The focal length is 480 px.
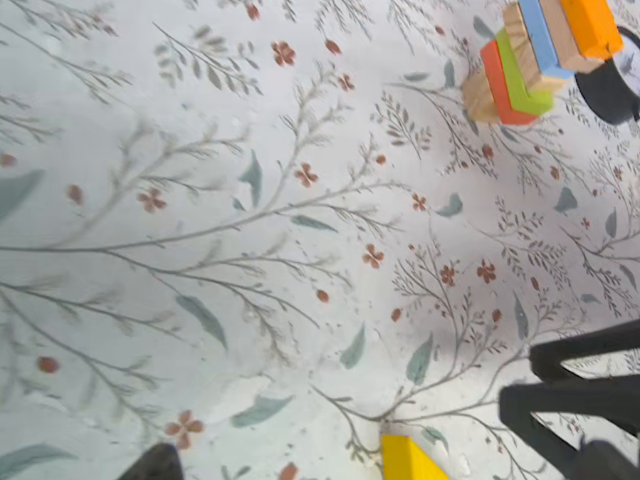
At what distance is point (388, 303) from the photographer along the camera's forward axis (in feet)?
0.976

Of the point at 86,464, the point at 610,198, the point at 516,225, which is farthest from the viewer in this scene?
the point at 610,198

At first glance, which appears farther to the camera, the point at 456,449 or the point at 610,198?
the point at 610,198

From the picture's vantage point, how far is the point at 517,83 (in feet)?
1.052

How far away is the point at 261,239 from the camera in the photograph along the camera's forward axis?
0.276 m

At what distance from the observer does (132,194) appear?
0.839 feet

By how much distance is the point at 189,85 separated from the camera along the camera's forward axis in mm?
282

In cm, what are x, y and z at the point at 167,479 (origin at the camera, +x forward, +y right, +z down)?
(9.6, -2.6, 4.0)

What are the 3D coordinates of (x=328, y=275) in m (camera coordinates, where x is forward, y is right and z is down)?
(0.287, 0.007, 0.018)

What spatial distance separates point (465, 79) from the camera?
37.9cm

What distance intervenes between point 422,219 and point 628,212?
0.817 ft

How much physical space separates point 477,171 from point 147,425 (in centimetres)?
26.3

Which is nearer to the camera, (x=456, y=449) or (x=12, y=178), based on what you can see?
(x=12, y=178)

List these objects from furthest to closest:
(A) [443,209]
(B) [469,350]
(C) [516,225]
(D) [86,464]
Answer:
1. (C) [516,225]
2. (A) [443,209]
3. (B) [469,350]
4. (D) [86,464]

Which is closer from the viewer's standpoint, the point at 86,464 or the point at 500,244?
the point at 86,464

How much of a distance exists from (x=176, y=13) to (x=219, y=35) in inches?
1.02

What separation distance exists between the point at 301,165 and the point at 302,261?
56mm

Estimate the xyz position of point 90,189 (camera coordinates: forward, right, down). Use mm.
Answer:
(248, -108, -24)

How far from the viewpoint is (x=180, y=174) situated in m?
0.267

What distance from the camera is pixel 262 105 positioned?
11.70 inches

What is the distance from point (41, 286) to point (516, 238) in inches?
11.73

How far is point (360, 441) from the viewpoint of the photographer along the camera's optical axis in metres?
0.270

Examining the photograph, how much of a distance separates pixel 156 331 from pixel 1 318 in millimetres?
59
